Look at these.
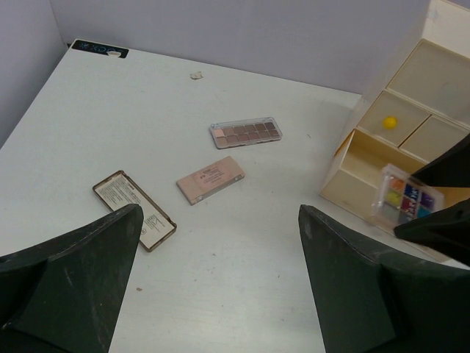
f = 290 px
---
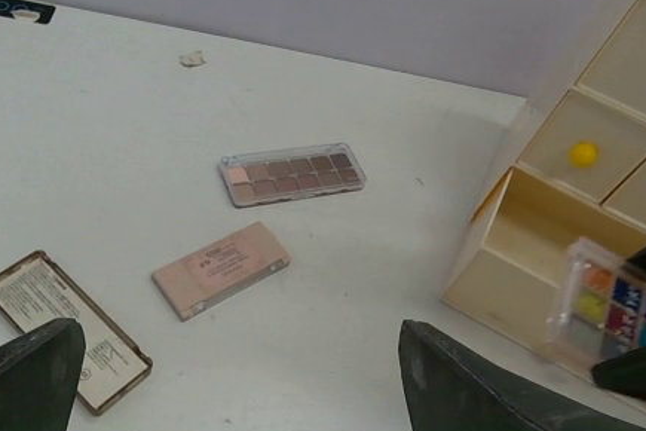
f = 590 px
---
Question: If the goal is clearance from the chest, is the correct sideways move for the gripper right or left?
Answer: left

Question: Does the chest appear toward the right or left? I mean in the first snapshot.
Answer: right

